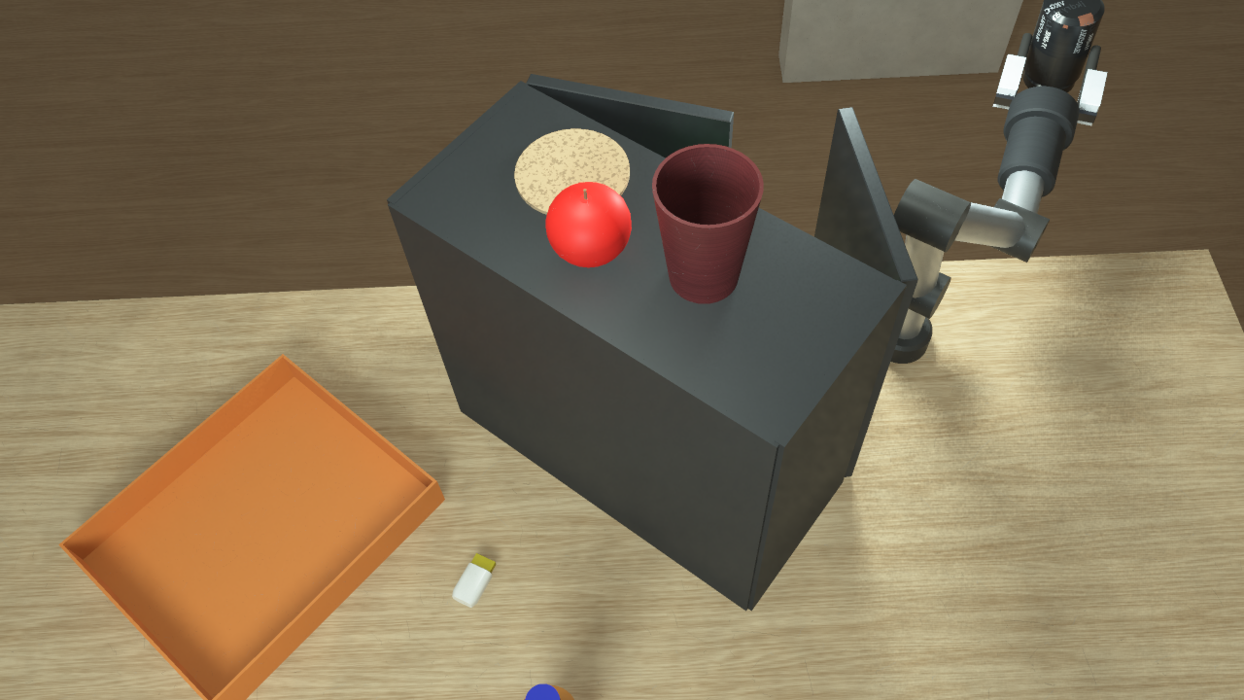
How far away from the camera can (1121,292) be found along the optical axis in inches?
49.98

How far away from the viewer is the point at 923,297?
1.124m

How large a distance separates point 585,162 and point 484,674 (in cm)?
52.6

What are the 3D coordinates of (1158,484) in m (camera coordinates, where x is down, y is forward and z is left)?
(0.148, 1.130, -0.591)

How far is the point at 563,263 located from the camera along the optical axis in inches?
33.85

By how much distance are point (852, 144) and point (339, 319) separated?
2.272ft

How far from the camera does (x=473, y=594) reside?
107.6 centimetres

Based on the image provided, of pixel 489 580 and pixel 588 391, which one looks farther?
pixel 489 580

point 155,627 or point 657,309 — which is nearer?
point 657,309

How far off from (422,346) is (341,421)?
13.5 centimetres

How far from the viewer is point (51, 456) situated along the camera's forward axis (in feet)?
3.956

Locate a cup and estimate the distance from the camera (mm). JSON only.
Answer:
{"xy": [706, 199], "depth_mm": 816}

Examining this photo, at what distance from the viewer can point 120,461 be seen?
1.199m

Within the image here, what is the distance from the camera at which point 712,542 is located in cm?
99.0

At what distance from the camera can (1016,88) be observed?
1.203 metres

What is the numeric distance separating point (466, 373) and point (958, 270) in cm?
63.7

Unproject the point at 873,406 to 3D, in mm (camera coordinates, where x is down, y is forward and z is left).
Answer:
(56, 1014, -248)

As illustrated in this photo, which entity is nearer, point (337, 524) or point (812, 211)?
point (337, 524)

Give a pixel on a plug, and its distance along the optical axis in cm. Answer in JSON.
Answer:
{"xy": [473, 580], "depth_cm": 108.4}
